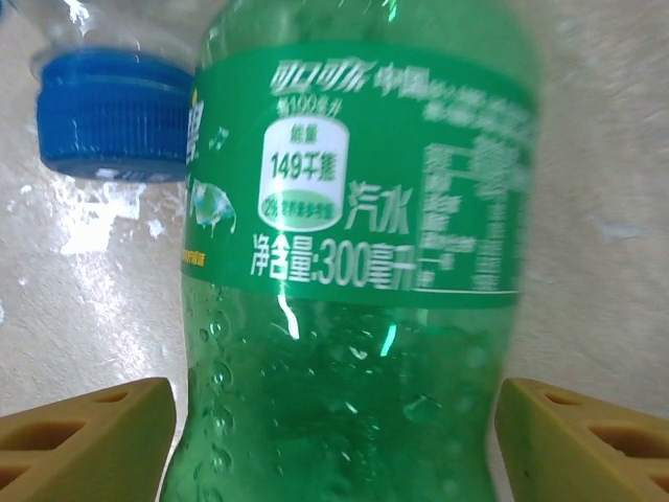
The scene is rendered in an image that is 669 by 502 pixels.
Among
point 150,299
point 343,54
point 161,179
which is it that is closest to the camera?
point 343,54

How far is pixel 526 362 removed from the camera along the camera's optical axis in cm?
10.8

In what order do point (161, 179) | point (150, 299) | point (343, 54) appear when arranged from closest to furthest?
1. point (343, 54)
2. point (161, 179)
3. point (150, 299)

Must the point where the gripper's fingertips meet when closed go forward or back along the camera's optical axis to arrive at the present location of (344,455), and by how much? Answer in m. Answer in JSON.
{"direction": "back", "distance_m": 0.038}

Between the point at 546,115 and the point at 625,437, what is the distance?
3.02 inches

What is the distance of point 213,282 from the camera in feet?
0.184

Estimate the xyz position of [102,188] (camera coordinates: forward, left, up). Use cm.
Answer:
(11.5, 6.5, 1.7)

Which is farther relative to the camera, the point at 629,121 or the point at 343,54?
the point at 629,121

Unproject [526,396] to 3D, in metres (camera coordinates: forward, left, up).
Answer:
(0.080, -0.038, -0.029)

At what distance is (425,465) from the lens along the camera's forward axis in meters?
0.060

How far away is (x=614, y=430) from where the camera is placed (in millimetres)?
71

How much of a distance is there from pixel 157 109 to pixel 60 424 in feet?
0.192

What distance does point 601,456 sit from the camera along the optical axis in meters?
0.061

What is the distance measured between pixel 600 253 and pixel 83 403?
124 millimetres

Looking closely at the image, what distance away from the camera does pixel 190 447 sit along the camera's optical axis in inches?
2.49

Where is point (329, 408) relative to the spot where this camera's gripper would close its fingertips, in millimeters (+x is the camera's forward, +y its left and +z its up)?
(-40, 1, 13)

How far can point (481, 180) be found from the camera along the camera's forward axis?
5.2 cm

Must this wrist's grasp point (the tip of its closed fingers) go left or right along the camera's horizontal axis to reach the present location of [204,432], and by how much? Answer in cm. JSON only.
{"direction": "left", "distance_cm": 2.0}

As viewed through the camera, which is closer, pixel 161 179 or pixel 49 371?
pixel 161 179

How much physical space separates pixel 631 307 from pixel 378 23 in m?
0.101

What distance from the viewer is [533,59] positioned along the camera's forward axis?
10.6 cm

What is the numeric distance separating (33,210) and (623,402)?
0.170m

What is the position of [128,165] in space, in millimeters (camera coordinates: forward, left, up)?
(77, 39, 16)

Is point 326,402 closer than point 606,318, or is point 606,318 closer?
point 326,402

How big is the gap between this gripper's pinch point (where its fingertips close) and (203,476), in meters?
0.039

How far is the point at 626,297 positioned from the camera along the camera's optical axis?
106mm

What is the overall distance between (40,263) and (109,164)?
62mm
